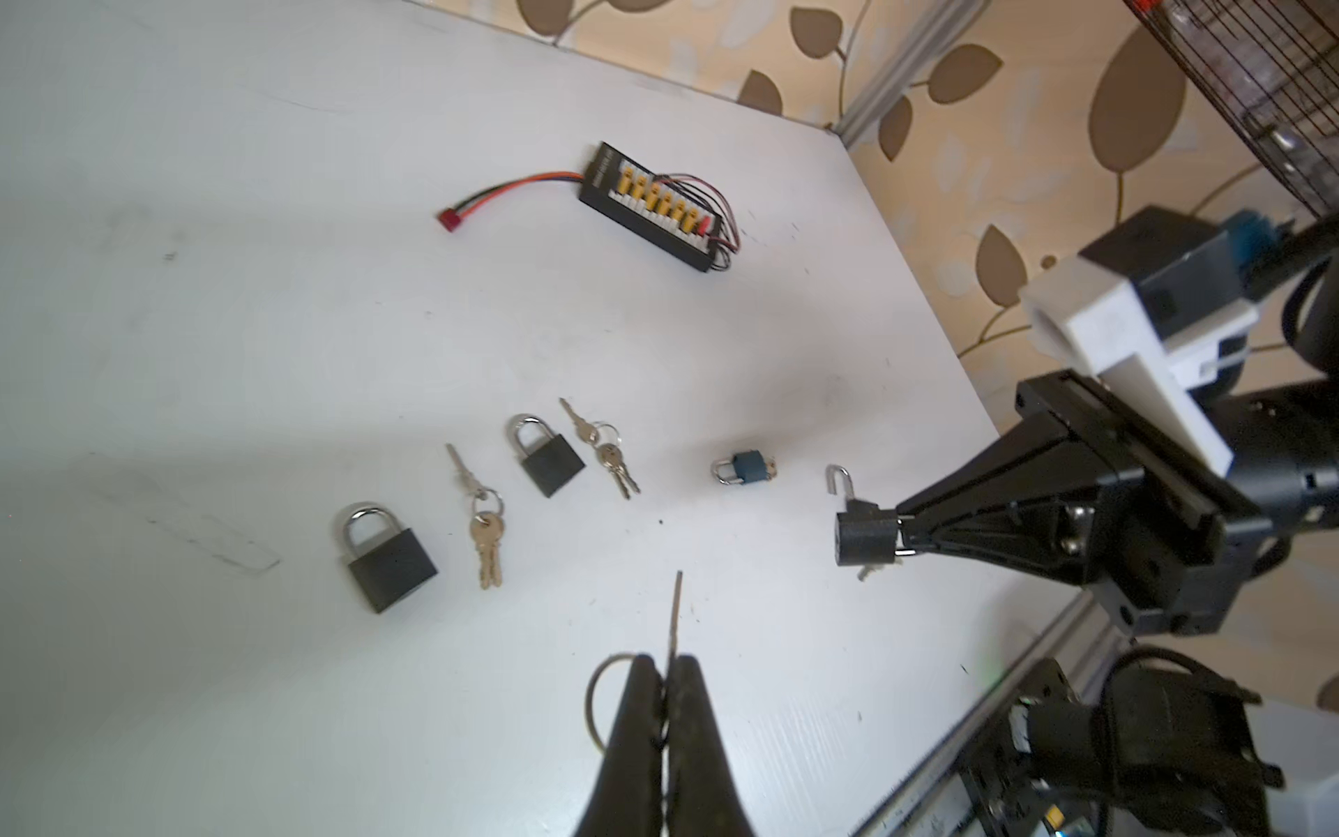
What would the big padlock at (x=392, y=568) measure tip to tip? 2.1 in.
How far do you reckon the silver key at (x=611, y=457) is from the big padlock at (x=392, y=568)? 5.7 in.
